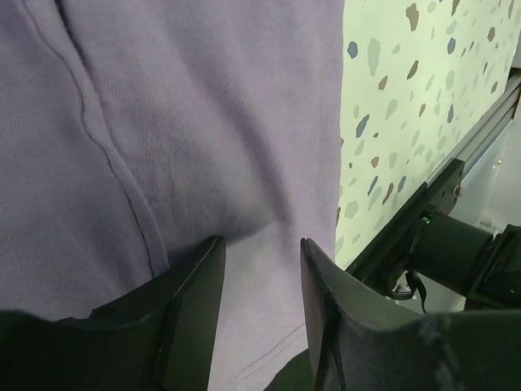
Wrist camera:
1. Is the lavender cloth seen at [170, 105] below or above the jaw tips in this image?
In the image, the lavender cloth seen at [170, 105] is above the jaw tips.
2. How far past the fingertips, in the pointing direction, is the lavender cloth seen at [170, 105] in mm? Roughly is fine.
Looks like 7 mm.
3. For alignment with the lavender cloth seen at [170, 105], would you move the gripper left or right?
It's left for the lavender cloth seen at [170, 105].
